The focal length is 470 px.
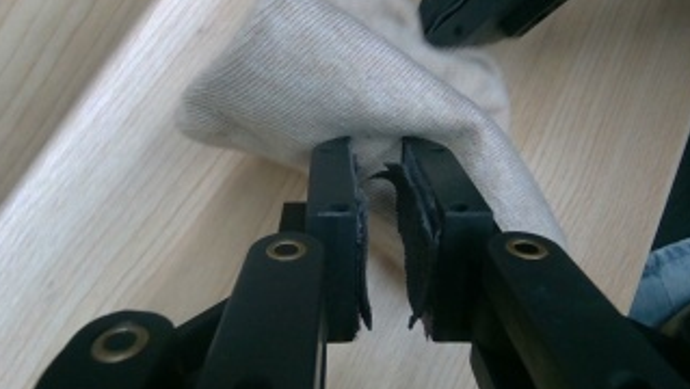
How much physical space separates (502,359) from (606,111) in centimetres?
12.3

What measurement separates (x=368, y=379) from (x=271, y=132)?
0.247 ft

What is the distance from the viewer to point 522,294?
6.2 centimetres

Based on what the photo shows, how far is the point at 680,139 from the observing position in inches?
6.51

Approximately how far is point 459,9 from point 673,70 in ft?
0.328

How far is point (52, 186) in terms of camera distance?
4.86 inches

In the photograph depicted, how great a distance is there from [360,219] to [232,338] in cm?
3.4

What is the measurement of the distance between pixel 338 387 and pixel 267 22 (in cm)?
9.6

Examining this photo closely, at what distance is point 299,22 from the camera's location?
0.086 metres

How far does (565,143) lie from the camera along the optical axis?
15.6 cm

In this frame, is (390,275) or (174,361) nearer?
(174,361)

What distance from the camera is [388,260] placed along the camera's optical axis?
0.438 ft

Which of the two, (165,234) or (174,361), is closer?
(174,361)

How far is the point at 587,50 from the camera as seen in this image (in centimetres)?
16.3

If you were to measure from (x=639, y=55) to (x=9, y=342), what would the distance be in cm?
21.5

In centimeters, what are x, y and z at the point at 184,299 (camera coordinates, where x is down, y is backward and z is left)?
(2.8, -12.6, 4.3)

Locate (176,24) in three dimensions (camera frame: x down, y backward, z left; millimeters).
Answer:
(-50, -137, 50)

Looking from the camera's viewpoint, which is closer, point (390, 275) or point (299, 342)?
point (299, 342)

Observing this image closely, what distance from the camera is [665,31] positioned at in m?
0.171

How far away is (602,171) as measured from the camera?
0.157m

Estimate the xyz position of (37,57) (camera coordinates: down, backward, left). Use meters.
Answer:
(-0.038, -0.128, 0.085)
